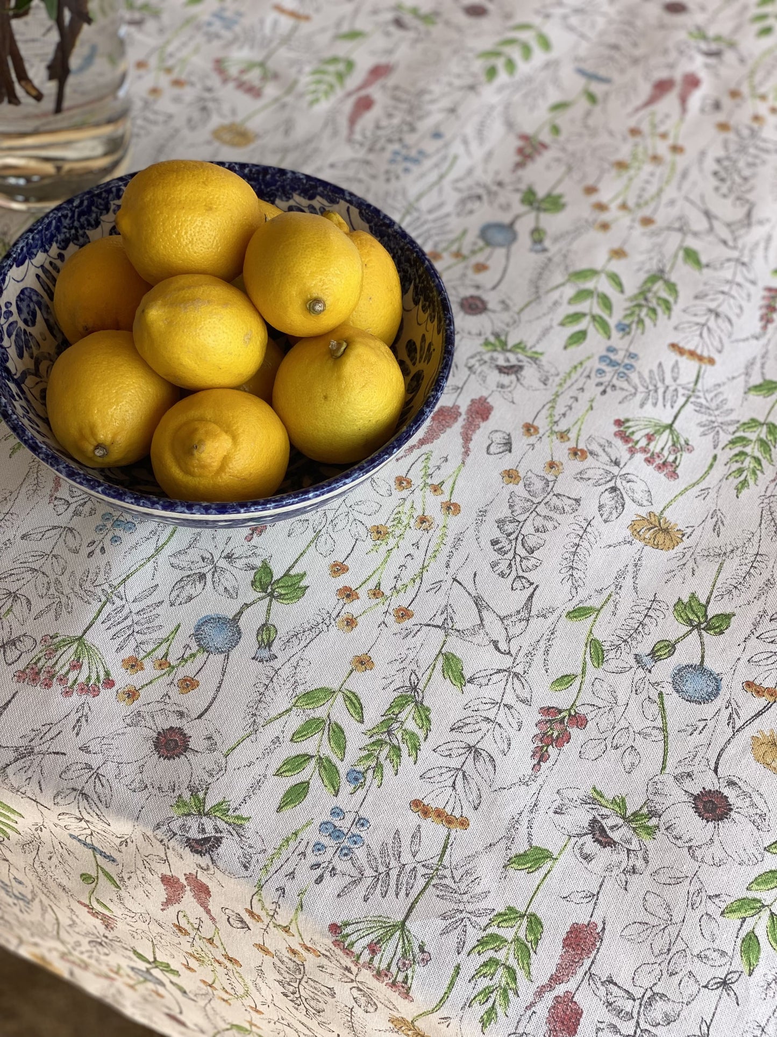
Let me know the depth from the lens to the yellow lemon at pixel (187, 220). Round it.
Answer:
55 cm
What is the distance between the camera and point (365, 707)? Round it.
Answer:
56 cm
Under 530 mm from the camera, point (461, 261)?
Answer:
No
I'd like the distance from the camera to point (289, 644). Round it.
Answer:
58 cm
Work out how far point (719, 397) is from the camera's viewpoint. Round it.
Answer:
69 cm
